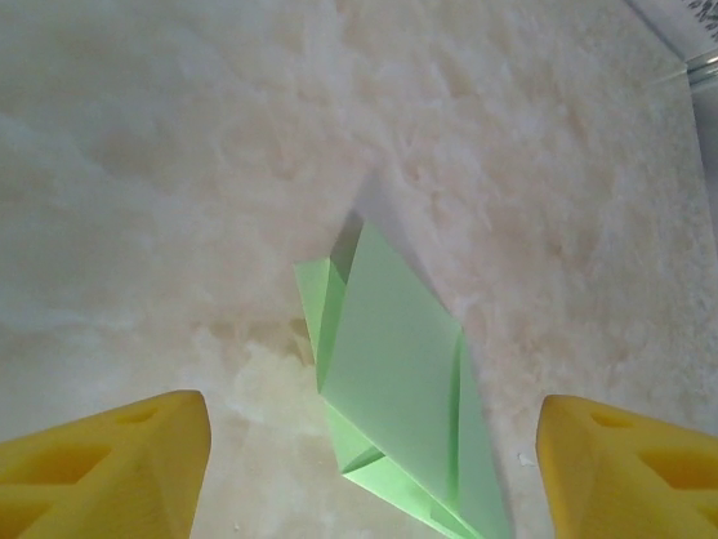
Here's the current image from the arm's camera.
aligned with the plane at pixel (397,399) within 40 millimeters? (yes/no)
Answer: No
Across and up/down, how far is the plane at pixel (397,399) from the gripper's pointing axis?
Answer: Right: 11 millimeters; down: 92 millimeters
